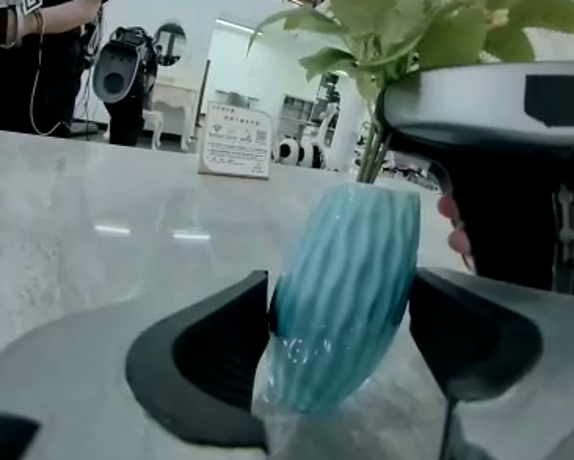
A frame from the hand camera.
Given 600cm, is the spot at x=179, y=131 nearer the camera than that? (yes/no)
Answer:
Yes
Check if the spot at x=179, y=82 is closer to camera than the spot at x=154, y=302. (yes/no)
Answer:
No
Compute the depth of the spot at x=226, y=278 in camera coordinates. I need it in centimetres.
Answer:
21cm
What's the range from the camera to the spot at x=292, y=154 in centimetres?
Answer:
284cm
